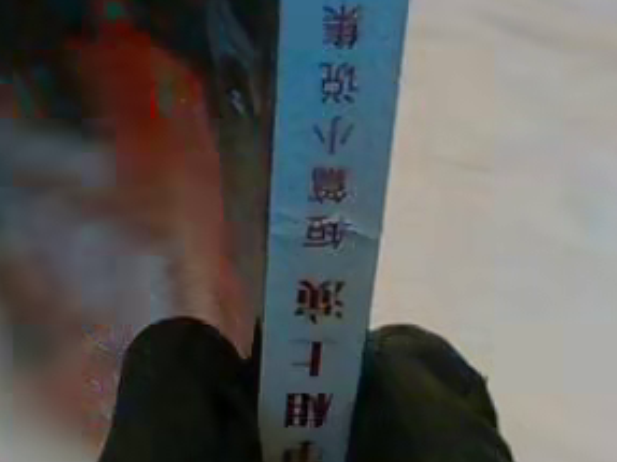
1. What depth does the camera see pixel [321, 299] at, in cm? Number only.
7.1
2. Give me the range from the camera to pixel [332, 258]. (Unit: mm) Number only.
70
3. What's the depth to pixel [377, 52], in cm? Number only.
6.5
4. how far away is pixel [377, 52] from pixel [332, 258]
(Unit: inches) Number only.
0.6
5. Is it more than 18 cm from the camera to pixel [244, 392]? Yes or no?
no
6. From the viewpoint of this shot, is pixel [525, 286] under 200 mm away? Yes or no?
no
